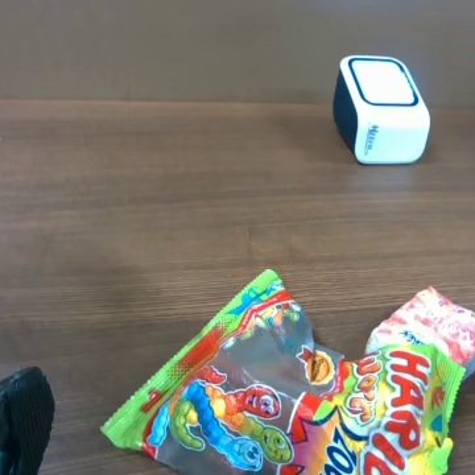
Is the white barcode scanner to the gripper's left or to its right?
=> Right
Suppose you drive the end effector forward by 80 centimeters. Would you still come up short of the white barcode scanner?
=> No
